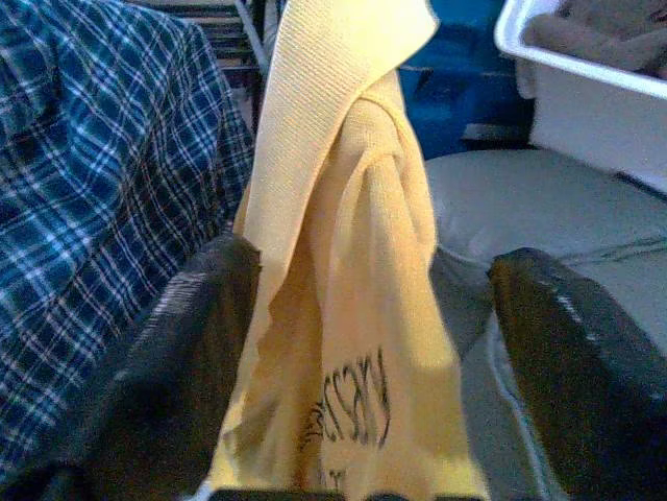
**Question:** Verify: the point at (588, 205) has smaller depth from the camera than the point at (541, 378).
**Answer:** Nope

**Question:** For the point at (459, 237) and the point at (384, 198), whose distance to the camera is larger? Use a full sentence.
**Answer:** Seen from the camera, of the point at (459, 237) and the point at (384, 198) the further one is the point at (459, 237).

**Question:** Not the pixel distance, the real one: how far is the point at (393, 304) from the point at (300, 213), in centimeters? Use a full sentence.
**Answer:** A straight line from the point at (393, 304) to the point at (300, 213) would be 4.9 centimetres long.

